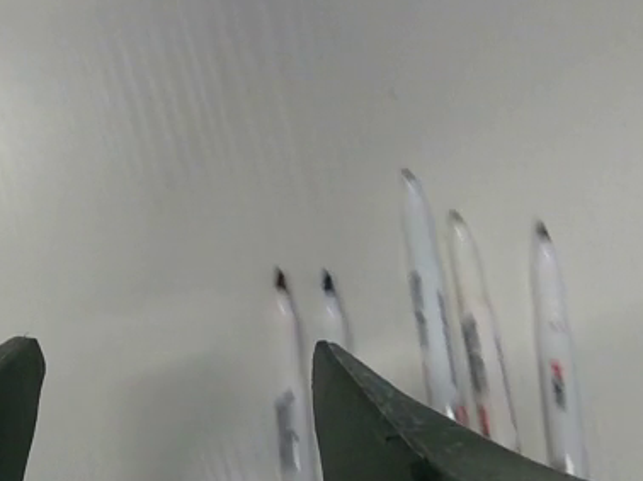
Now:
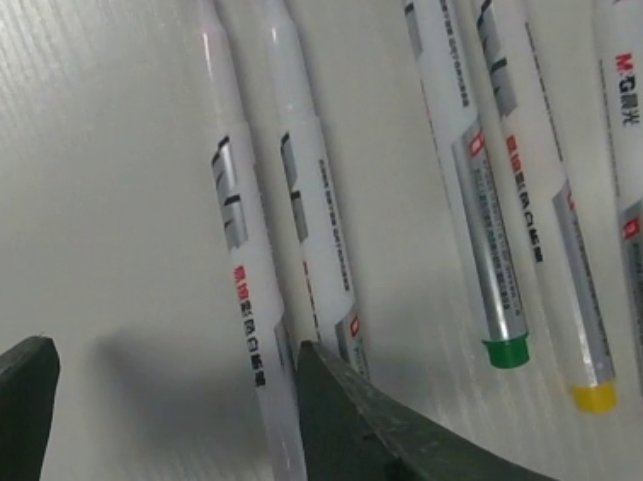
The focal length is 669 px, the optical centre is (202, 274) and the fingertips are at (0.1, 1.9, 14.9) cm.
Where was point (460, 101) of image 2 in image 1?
[451, 382]
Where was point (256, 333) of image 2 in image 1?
out of view
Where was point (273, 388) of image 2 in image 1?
out of view
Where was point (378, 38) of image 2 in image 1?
[397, 331]
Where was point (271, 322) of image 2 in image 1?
out of view
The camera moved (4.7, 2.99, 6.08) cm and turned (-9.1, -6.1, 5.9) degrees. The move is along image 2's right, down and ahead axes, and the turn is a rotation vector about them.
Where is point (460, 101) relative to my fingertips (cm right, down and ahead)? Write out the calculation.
Same point in image 1: (451, 382)
Lens distortion: small
Without the rotation = (451, 382) rotated by (9.1, 6.1, -5.9) degrees = (538, 247)
Shift in y = 247 - 101 = 146 px
Pixels from centre = 247 - 274 = -27 px
Depth = (focal length × move down - pixels from centre × move ahead) / shift = (669 × 2.99 - (-27) × 6.08) / 146 = (2000.31 - (-164.16)) / 146 = 2164.47 / 146 = 14.8 cm
Right of the camera = (x - centre x) × depth / focal length = (460 - 202) × 14.8 / 669 = 5.7 cm
Down from the camera = (y - centre y) × depth / focal length = (101 - 274) × 14.8 / 669 = -3.8 cm
Offset = (right, down, depth) - fingertips = (5.7, -3.8, 14.8) - (0.1, 1.9, 14.9) = (5.6, -5.7, -0.1) cm
Between the fingers? no
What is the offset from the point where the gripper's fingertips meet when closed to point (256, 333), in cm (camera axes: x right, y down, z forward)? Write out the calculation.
Same point in image 1: out of view, so can't triangulate
Depth by eye ≈ 15.7 cm
Right of the camera = (x - centre x) × depth / focal length = (256 - 202) × 15.7 / 669 = 1.3 cm
Down from the camera = (y - centre y) × depth / focal length = (333 - 274) × 15.7 / 669 = 1.4 cm
Offset = (right, down, depth) - fingertips = (1.3, 1.4, 15.7) - (0.1, 1.9, 14.9) = (1.2, -0.5, 0.8) cm
Between the fingers? maybe
